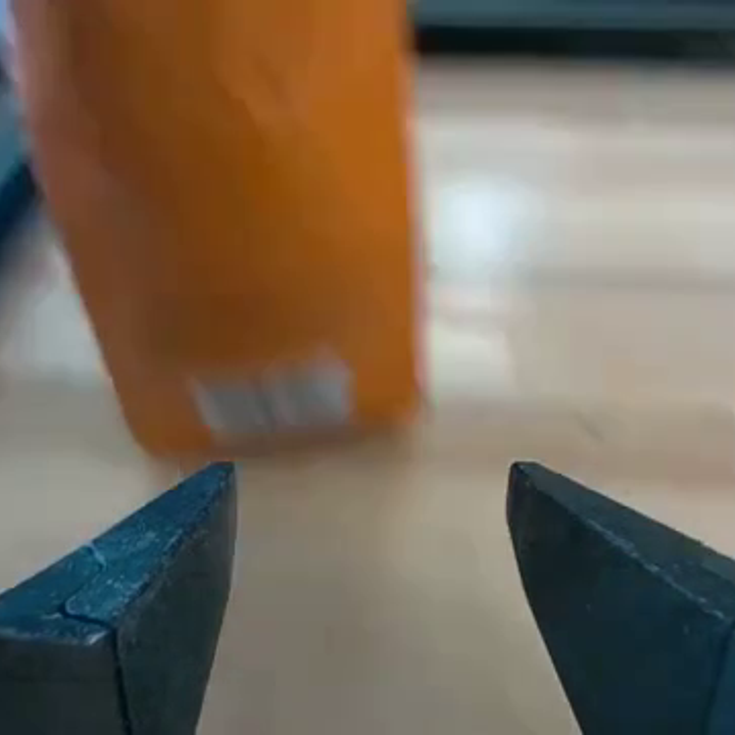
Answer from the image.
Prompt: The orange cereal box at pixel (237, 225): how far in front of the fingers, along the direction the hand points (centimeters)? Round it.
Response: 1 centimetre

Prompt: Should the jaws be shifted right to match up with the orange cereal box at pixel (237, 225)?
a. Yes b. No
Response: b

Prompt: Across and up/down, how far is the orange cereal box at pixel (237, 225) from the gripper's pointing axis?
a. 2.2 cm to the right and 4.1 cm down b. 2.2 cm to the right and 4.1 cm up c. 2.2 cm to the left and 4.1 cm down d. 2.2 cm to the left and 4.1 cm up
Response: d

